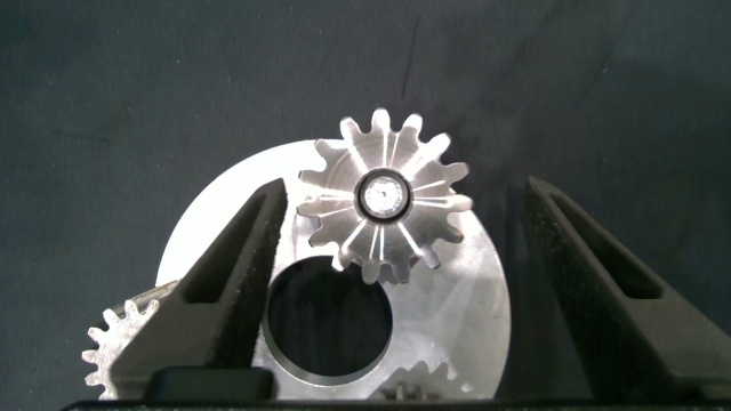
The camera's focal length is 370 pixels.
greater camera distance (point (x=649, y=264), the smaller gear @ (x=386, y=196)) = point (x=649, y=264)
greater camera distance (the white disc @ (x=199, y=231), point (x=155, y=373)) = white disc @ (x=199, y=231)
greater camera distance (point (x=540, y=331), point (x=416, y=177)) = point (x=540, y=331)
